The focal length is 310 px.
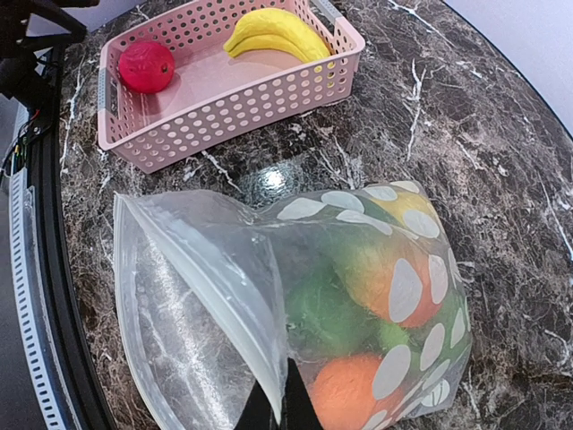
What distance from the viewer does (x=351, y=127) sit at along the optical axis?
33.7 cm

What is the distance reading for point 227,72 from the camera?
1.266ft

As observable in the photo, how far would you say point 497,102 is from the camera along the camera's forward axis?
327mm

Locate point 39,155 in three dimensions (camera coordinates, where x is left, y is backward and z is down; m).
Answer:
(0.398, -0.399, -0.100)

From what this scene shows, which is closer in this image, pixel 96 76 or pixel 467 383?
pixel 467 383

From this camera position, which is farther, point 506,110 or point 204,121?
point 506,110

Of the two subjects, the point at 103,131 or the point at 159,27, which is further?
the point at 159,27

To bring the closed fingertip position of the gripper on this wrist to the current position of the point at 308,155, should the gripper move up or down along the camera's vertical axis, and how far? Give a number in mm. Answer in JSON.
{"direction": "up", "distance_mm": 118}

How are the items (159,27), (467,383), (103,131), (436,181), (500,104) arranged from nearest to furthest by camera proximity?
1. (467,383)
2. (103,131)
3. (436,181)
4. (500,104)
5. (159,27)

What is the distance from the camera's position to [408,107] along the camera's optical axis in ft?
1.107

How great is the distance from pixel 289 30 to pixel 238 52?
9.7 cm

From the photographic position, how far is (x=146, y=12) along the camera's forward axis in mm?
491

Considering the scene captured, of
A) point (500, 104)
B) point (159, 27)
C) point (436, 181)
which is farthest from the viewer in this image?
point (159, 27)

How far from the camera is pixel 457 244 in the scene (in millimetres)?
279

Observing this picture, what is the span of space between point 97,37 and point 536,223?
81.4 centimetres

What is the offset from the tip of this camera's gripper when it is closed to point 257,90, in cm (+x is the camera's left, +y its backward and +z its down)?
(2.1, -19.0, -17.5)

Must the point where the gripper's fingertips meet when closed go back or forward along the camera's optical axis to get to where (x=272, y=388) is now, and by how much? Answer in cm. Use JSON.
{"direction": "back", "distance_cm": 2.2}

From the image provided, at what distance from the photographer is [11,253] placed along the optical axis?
1.130 feet

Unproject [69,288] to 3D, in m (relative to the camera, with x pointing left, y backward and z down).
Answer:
(0.261, -0.315, 0.091)

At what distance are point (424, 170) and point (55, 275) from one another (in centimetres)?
47.1

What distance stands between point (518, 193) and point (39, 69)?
0.891m

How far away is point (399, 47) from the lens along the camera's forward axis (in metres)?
0.373

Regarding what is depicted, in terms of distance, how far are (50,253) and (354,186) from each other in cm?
39.7

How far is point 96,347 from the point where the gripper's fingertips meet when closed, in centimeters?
30.3

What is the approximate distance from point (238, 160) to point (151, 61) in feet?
0.587

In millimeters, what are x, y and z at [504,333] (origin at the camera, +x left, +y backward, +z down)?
(-234, -241, 122)

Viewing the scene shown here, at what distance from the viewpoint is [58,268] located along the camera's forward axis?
12.83 inches
